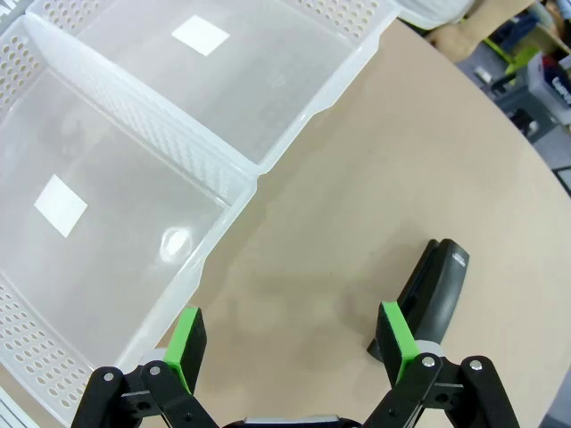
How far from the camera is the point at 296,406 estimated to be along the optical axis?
0.795 ft

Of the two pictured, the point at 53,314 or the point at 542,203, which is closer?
the point at 53,314

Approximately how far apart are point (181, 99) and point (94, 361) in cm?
23.8

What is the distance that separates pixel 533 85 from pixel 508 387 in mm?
1266

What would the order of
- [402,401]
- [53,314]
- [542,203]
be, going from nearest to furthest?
[402,401] < [53,314] < [542,203]

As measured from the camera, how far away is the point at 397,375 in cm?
10.8

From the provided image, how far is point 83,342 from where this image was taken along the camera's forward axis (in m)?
0.217

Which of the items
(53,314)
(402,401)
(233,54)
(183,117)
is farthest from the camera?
(233,54)

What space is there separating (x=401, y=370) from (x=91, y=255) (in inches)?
9.46

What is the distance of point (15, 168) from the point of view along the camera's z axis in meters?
0.225

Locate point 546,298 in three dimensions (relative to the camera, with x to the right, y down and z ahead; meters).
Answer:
(0.316, 0.096, 0.301)

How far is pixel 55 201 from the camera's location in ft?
0.754

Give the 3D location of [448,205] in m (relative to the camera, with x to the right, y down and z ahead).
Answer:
(0.156, -0.015, 0.292)

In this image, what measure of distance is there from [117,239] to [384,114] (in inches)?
10.45

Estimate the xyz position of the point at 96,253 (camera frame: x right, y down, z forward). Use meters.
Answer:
(-0.157, 0.027, 0.231)

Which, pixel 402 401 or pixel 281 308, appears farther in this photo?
pixel 281 308

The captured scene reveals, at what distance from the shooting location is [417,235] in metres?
0.281

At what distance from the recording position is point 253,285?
0.826ft

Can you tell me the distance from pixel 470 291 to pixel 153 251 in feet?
0.965

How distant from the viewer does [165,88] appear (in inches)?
10.27

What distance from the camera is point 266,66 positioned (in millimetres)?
280

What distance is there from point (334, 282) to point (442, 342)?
0.128 metres

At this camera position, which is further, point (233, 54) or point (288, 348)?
point (233, 54)
